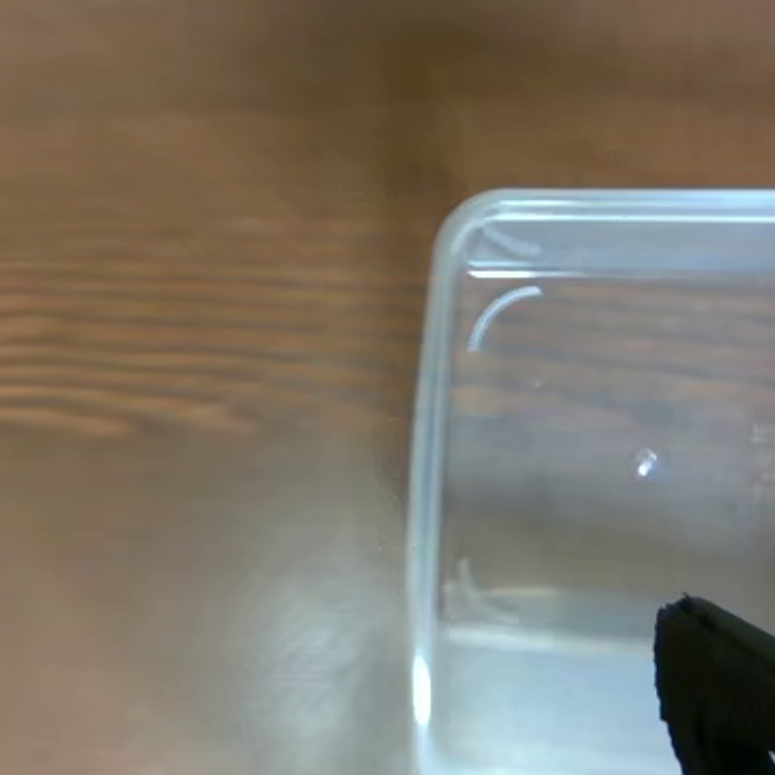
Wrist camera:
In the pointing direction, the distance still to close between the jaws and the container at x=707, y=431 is 19.1 cm.
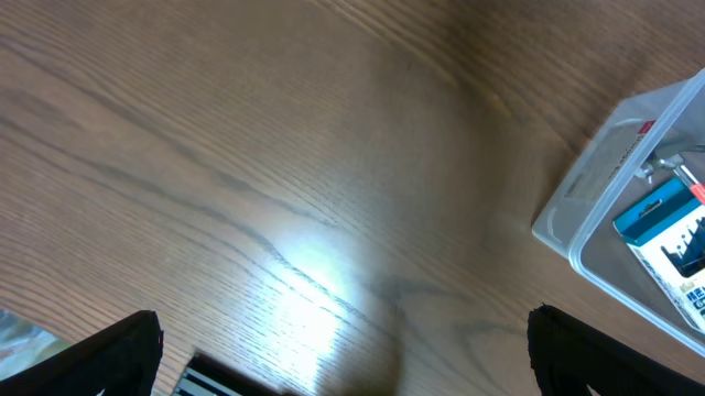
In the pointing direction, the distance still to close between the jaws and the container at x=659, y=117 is 19.4 cm.
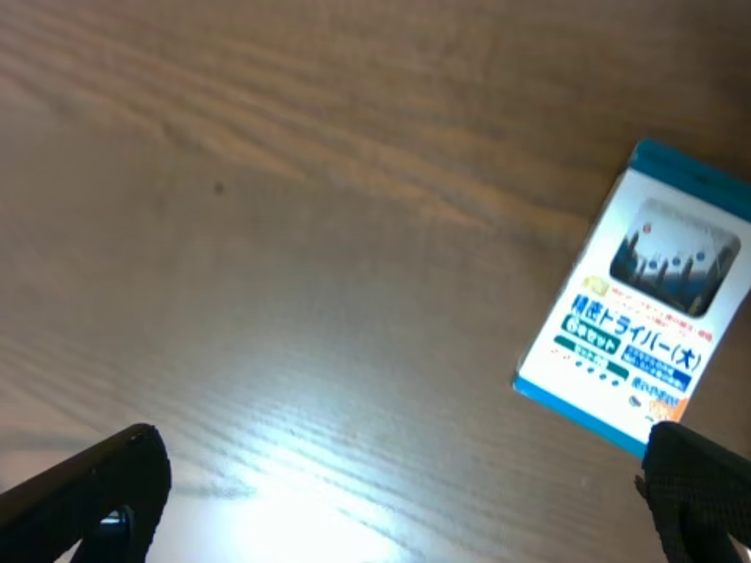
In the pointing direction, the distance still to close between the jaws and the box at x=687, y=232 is 16.0 cm.
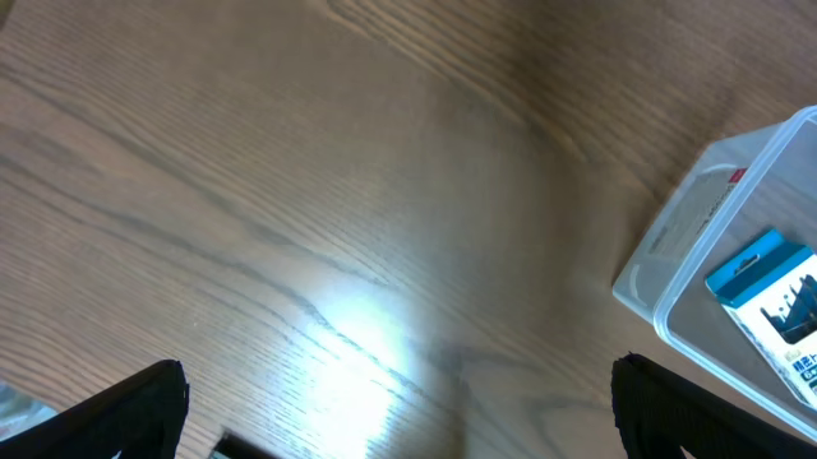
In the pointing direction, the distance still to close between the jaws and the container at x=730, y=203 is 17.8 cm.
